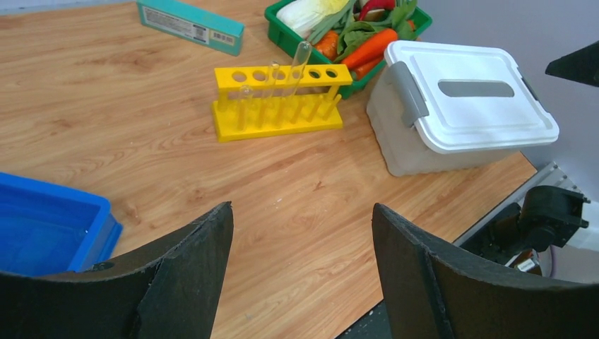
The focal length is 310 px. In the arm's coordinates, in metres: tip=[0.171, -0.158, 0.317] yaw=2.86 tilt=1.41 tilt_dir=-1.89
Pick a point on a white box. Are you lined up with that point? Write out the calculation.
White box: pixel (456, 112)
Going straight down, the gripper lands at: (244, 293)
Offset right in the image ≈ 0.281 m
Offset up in the image ≈ 0.254 m
Image right, in the arm's axes = (cos(yaw), sin(yaw)) = (cos(2.86), sin(2.86)) = (-0.961, 0.278)
Image up, in the arm's axes = (-sin(yaw), cos(yaw)) = (-0.278, -0.961)
Move = offset right × image right + offset up × image up = 0.281 × (-0.961, 0.278) + 0.254 × (-0.278, -0.961) = (-0.341, -0.166) m
Target = tip + move = (0.171, -0.158) + (-0.341, -0.166) = (-0.170, -0.324) m
Distance to move = √((-0.341)² + (-0.166)²) = 0.379 m
Lined up (within 0.02 m)? 0.379 ≥ 0.02, so no
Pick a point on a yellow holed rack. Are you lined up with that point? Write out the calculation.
Yellow holed rack: pixel (275, 116)
Going straight down, the gripper lands at: (244, 293)
Offset right in the image ≈ 0.021 m
Offset up in the image ≈ 0.292 m
Image right, in the arm's axes = (cos(yaw), sin(yaw)) = (cos(2.86), sin(2.86)) = (-0.961, 0.278)
Image up, in the arm's axes = (-sin(yaw), cos(yaw)) = (-0.278, -0.961)
Move = offset right × image right + offset up × image up = 0.021 × (-0.961, 0.278) + 0.292 × (-0.278, -0.961) = (-0.101, -0.275) m
Target = tip + move = (0.171, -0.158) + (-0.101, -0.275) = (0.070, -0.433) m
Distance to move = √((-0.101)² + (-0.275)²) = 0.293 m
Lined up (within 0.02 m)? 0.293 ≥ 0.02, so no
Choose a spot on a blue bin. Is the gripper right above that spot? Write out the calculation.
Blue bin: pixel (61, 229)
Going straight down, the gripper lands at: (244, 293)
Offset right in the image ≈ -0.241 m
Offset up in the image ≈ 0.064 m
Image right, in the arm's axes = (cos(yaw), sin(yaw)) = (cos(2.86), sin(2.86)) = (-0.961, 0.278)
Image up, in the arm's axes = (-sin(yaw), cos(yaw)) = (-0.278, -0.961)
Move = offset right × image right + offset up × image up = -0.241 × (-0.961, 0.278) + 0.064 × (-0.278, -0.961) = (0.214, -0.129) m
Target = tip + move = (0.171, -0.158) + (0.214, -0.129) = (0.385, -0.287) m
Distance to move = √(0.214² + (-0.129)²) = 0.250 m
Lined up (within 0.02 m)? 0.250 ≥ 0.02, so no
